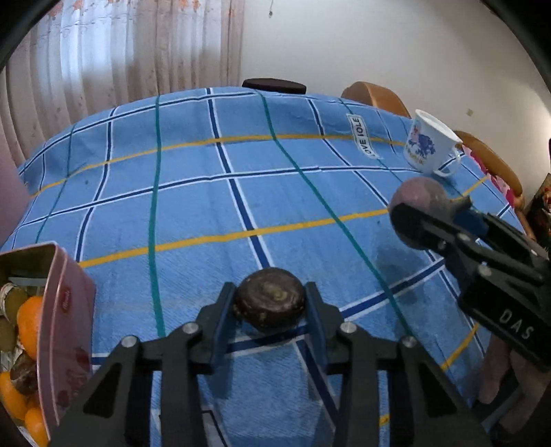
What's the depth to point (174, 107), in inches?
9.1 inches
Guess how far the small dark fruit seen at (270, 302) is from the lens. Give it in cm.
10.2 centimeters
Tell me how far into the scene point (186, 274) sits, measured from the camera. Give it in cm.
13.2 centimeters
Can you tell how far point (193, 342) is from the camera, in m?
0.071 meters
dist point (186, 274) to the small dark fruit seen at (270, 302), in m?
0.064 meters
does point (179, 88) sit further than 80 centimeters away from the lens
yes
